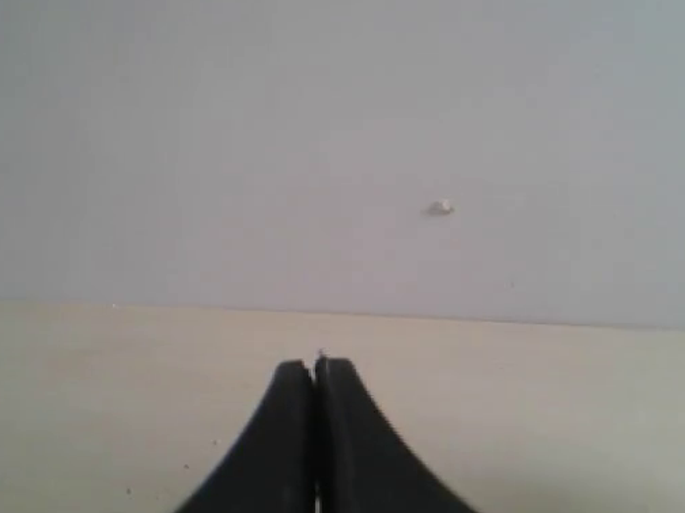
<question>So how far away from us is the spot at pixel (x=537, y=403) in this picture, in cm?</question>
<answer>59.0cm</answer>
<question>In this picture, how far from the camera is the spot at pixel (x=629, y=143), in cm?</question>
<answer>65.5cm</answer>
<question>How far away from the viewer does the spot at pixel (x=638, y=140) sit, in cm?</question>
<answer>65.4cm</answer>
<question>Need depth of the spot at pixel (x=195, y=333) from the camera. I need it in cm.</question>
<answer>67.0cm</answer>
<question>Need to know the nearer one: the spot at pixel (x=89, y=102) or the spot at pixel (x=420, y=483).</question>
<answer>the spot at pixel (x=420, y=483)</answer>
